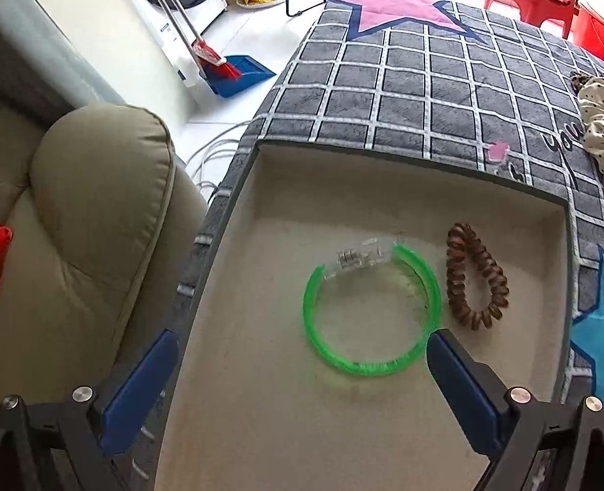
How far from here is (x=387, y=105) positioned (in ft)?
0.733

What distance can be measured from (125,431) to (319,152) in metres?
0.175

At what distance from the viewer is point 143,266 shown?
1.305 feet

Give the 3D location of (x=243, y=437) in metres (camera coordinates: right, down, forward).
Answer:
(-0.036, 0.119, 0.157)

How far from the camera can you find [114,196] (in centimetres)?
34.3

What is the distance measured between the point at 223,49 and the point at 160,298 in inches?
51.43

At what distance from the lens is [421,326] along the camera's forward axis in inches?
6.32

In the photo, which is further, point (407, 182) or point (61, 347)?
point (61, 347)

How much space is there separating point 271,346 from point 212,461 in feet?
0.305

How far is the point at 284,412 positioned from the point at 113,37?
99.0 cm

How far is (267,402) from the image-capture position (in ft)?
0.534

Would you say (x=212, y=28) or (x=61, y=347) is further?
(x=212, y=28)

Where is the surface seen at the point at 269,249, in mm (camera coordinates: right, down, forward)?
(-21, 3, 195)

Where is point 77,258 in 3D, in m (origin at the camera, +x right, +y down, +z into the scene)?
(-0.316, 0.018, 0.338)

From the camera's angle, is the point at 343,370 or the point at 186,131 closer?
the point at 343,370

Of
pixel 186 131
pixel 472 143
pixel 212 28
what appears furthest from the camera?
pixel 212 28

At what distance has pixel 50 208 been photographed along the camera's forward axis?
37.4 cm

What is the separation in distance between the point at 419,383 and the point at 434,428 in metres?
0.031

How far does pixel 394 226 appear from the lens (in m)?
0.184

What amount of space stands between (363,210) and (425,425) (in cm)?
13.9

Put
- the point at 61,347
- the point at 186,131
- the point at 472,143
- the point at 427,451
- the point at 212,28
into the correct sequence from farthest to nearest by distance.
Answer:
the point at 212,28, the point at 186,131, the point at 61,347, the point at 472,143, the point at 427,451

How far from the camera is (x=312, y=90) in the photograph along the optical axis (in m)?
0.242

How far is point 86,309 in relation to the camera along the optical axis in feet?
1.119
